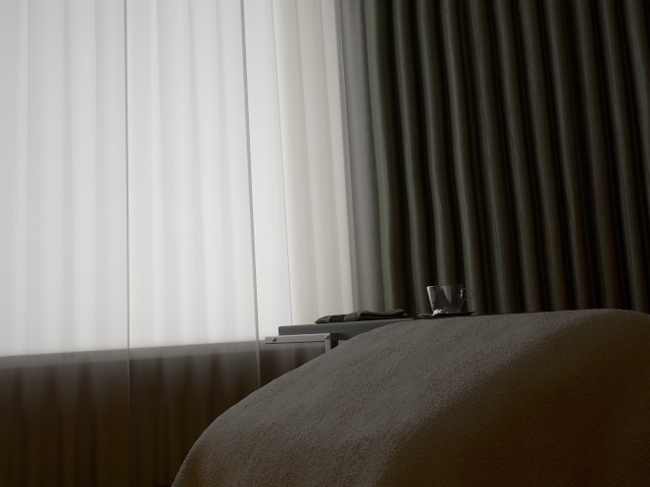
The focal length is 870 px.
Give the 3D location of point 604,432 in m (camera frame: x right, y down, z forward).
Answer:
(0.39, 0.26, 1.23)

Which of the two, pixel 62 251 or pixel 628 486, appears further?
pixel 62 251

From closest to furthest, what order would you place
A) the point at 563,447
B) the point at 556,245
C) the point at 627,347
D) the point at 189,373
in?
1. the point at 563,447
2. the point at 627,347
3. the point at 189,373
4. the point at 556,245

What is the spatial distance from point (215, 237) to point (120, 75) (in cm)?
64

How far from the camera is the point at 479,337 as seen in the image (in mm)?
1372

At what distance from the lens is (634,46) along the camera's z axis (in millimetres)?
3134

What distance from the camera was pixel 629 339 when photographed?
50.9 inches

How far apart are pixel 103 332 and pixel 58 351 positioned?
0.47 ft

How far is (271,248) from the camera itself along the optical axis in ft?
10.2

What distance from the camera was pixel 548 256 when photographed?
10.3ft

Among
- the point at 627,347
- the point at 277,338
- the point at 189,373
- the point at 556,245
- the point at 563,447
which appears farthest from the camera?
the point at 556,245

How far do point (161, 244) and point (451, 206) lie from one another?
42.4 inches

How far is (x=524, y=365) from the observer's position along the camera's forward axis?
1205 millimetres

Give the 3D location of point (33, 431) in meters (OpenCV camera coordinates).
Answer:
(-0.86, 0.55, 2.59)

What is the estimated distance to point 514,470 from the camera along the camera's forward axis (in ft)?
3.75

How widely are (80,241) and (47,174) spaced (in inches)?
9.3

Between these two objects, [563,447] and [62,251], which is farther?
[62,251]

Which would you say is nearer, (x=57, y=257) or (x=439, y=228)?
(x=57, y=257)

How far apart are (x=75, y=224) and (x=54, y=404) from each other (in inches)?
21.7

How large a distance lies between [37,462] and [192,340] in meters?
0.61

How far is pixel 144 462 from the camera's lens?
2787 mm

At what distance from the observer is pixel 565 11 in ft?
10.7

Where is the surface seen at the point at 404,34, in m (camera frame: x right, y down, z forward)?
(0.31, -0.80, 3.28)
